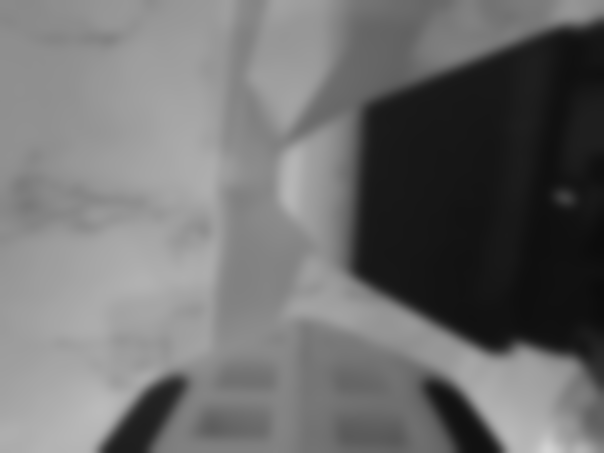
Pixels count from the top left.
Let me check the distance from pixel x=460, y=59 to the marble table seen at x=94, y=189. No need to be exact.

Measured in 3D, the distance from pixel x=460, y=59 to the marble table seen at x=94, y=189 is 5 inches.

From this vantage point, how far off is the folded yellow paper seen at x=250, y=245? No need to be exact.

By my estimate, the folded yellow paper seen at x=250, y=245 is 4 inches from the camera.

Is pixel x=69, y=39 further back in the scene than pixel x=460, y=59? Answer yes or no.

No

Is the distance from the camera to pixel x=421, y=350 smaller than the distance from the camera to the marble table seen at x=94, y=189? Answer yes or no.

No

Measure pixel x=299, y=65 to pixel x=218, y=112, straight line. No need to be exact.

As the crow flies, pixel x=299, y=65 to pixel x=218, y=112 is 1 inch.

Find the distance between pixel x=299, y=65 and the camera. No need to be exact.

Seen from the camera, pixel x=299, y=65 lies at a depth of 4 inches.

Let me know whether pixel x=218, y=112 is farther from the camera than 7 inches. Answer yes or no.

No

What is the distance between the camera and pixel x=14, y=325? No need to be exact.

In camera coordinates, pixel x=14, y=325 has a depth of 3 inches.

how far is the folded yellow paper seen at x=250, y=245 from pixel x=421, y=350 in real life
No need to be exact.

The folded yellow paper seen at x=250, y=245 lies at a distance from pixel x=421, y=350 of about 4 inches.

